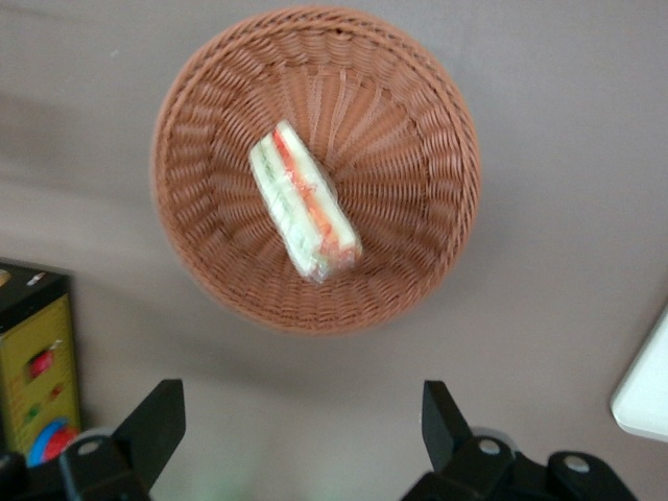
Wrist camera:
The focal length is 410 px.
**Question:** Still short of the round reddish-brown basket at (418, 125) after the jaws advance 6 inches straight ahead? Return a boolean.
**Answer:** true

**Question:** how far sideways is the sandwich from the tool tip
I need it in inches.
**Answer:** Estimate: 0.5 inches to the left.

**Question:** how far left or right do the fingers have to go to be in line with the round reddish-brown basket
I need it in inches.
**Answer:** 3.5 inches to the right, more or less.

**Question:** Please estimate how far the sandwich lies ahead of the gripper tips along its pointing axis. I need it in inches.
**Answer:** It's 6.7 inches.

